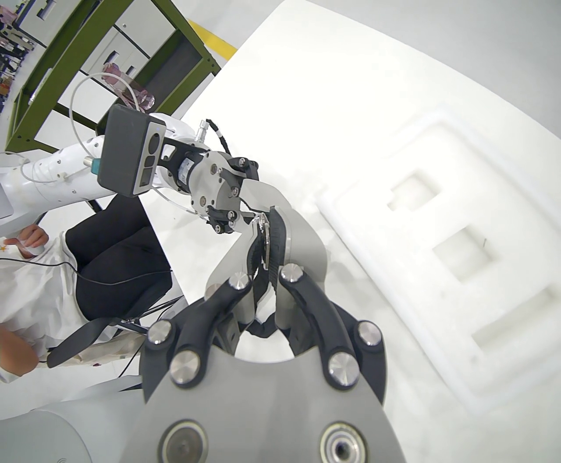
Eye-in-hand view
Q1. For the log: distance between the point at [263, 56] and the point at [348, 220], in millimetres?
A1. Approx. 411 millimetres.

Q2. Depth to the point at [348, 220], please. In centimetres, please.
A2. Approx. 27.9 centimetres.

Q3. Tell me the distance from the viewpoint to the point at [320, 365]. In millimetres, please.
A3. Approx. 60 millimetres.

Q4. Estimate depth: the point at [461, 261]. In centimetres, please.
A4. Approx. 22.4 centimetres.

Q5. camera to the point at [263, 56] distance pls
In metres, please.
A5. Approx. 0.439 metres.

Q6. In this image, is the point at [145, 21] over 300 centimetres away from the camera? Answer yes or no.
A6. No.

